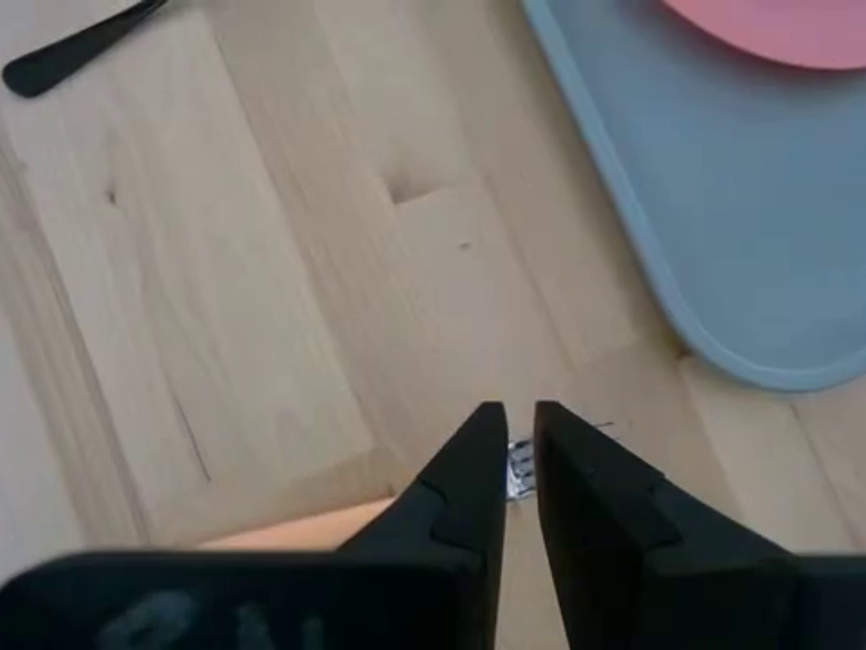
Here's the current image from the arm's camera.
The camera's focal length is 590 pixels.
- Euclidean distance to the tray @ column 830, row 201 from fingertips: 266 millimeters.
- Image-frame vertical shift to point the fingers at the dark spoon: Up.
- the dark spoon lateral position vs fingertips: 197 millimeters to the left.
- forward reach from fingertips to the dark spoon: 177 millimeters.
